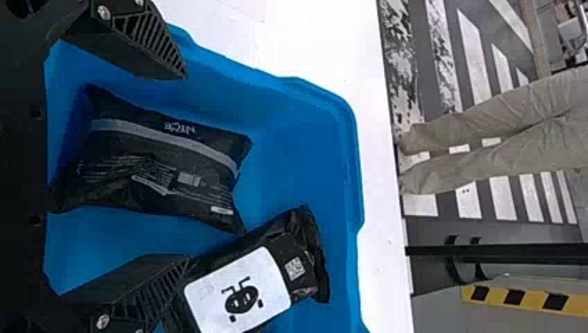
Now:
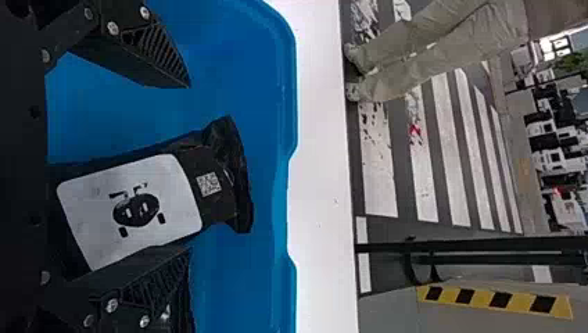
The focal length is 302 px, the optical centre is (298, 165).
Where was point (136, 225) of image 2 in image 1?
[242, 312]
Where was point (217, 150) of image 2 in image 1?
[296, 232]
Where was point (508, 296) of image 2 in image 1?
[563, 297]
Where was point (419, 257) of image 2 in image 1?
[462, 257]
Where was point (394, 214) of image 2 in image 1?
[434, 213]
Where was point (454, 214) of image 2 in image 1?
[498, 209]
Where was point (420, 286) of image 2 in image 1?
[465, 286]
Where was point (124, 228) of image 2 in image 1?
[233, 315]
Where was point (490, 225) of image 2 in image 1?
[539, 217]
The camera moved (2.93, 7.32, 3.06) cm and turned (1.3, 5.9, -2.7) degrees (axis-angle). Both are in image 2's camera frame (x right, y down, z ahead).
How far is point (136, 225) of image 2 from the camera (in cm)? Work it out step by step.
In image 1: (242, 312)
Lens distortion: small
With the camera's turn undone = (242, 312) rotated by (-1.3, -5.9, 2.7) degrees = (201, 321)
Shift in y = 321 - 225 = 96 px
Pixels from centre = 321 - 165 = 156 px
Depth = (focal length * move down - pixels from centre * move ahead) / shift = (302 * 7.32 - 156 * 3.06) / 96 = (2210.64 - 477.36) / 96 = 1733.28 / 96 = 18.1 cm
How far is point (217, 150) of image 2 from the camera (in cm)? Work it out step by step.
In image 1: (296, 232)
Lens distortion: small
With the camera's turn undone = (296, 232) rotated by (-1.3, -5.9, 2.7) degrees = (261, 239)
Shift in y = 239 - 150 = 89 px
Pixels from centre = 239 - 165 = 74 px
Depth = (focal length * move down - pixels from centre * move ahead) / shift = (302 * 7.32 - 74 * 3.06) / 89 = (2210.64 - 226.44) / 89 = 1984.2 / 89 = 22.3 cm
